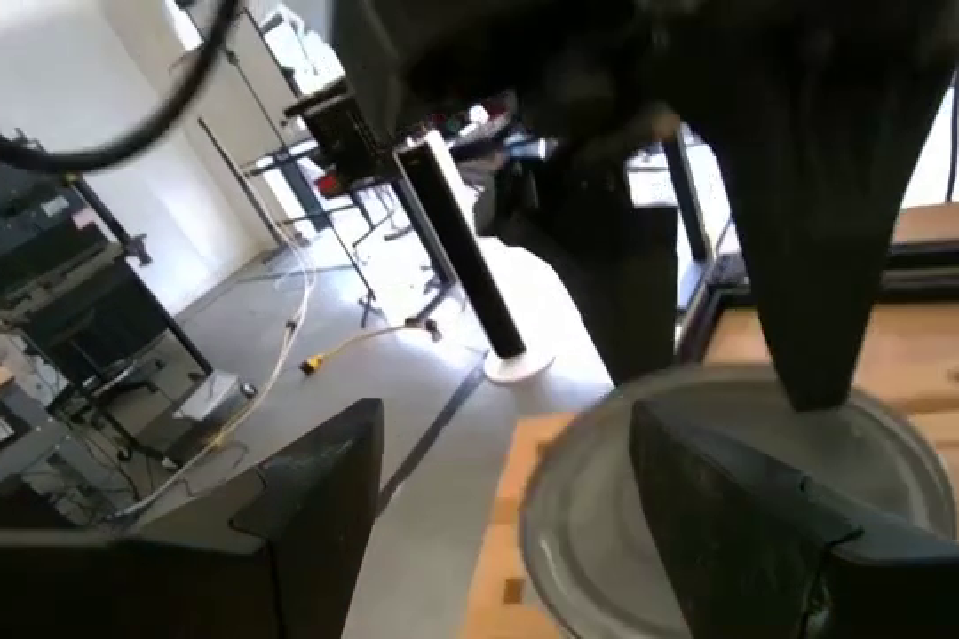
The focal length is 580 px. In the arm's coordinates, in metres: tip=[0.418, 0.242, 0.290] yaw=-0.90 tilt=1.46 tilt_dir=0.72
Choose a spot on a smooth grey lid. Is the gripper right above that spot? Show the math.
Smooth grey lid: pixel (597, 515)
Where the gripper would land: (586, 569)
Error right in the picture ≈ 0.006 m
Error up in the picture ≈ 0.011 m
Picture right, in the arm's axes = (cos(yaw), sin(yaw)) = (cos(-0.90), sin(-0.90)) = (0.622, -0.783)
Picture up, in the arm's axes = (-sin(yaw), cos(yaw)) = (0.783, 0.622)
Move = error right · picture right + error up · picture up = 0.006 · (0.622, -0.783) + 0.011 · (0.783, 0.622) = (0.012, 0.002) m
Goal = tip + move = (0.418, 0.242) + (0.012, 0.002) = (0.430, 0.244) m
Distance to move = √(0.012² + 0.002²) = 0.012 m
Lined up (within 0.02 m)? 0.012 < 0.02, so yes
